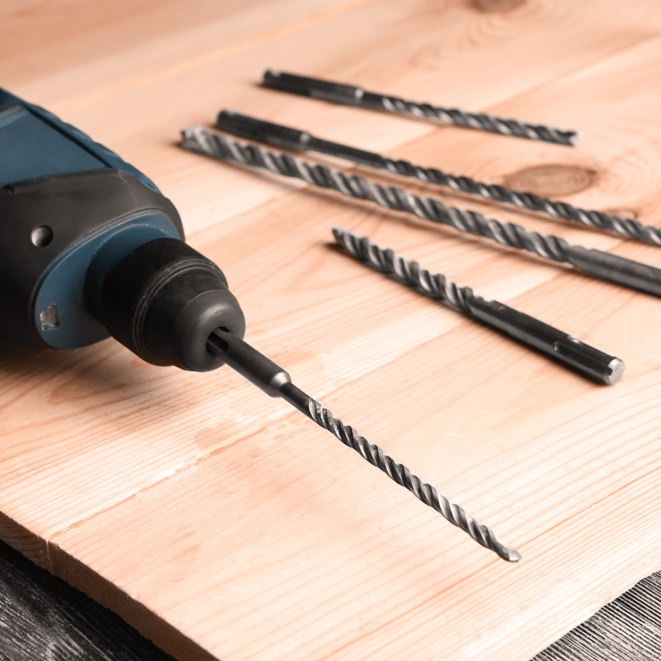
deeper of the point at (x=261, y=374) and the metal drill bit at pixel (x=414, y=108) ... The metal drill bit at pixel (x=414, y=108).
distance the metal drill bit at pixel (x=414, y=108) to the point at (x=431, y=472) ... 228 millimetres.
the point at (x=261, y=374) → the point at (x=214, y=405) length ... 44 millimetres.
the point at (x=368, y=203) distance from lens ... 537 millimetres.
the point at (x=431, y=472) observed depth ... 418 millimetres.
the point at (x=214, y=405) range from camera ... 443 millimetres.
